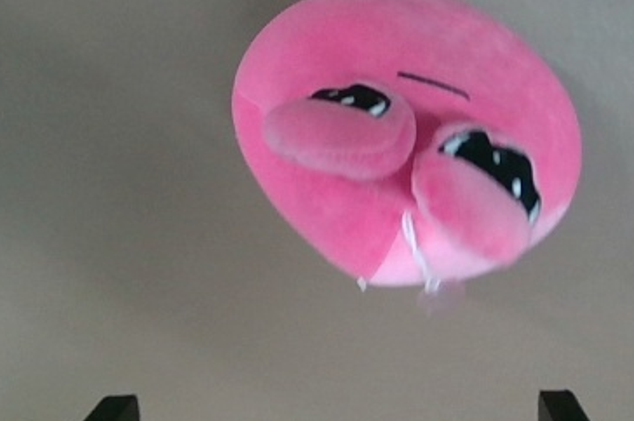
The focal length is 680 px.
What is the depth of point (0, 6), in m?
0.445
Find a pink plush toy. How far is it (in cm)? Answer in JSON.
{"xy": [410, 134], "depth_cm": 26.2}
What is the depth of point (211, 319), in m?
0.478
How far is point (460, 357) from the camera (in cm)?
45.9
